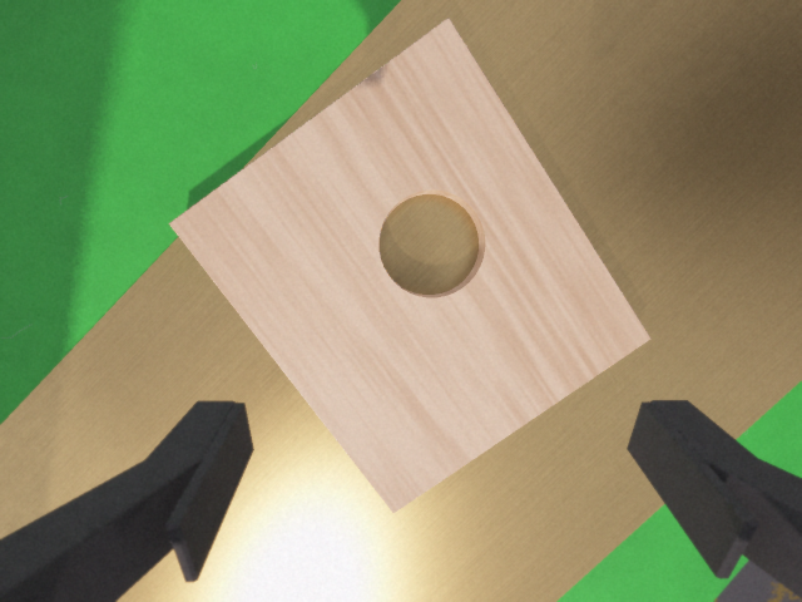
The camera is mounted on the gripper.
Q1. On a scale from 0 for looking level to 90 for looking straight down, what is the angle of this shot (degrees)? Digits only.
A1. 83

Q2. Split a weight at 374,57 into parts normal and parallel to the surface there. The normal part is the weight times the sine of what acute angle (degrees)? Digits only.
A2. 90

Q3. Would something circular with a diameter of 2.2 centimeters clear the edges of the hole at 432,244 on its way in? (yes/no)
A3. Yes.

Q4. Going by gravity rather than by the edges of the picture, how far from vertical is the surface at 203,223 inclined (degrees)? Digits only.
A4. 90

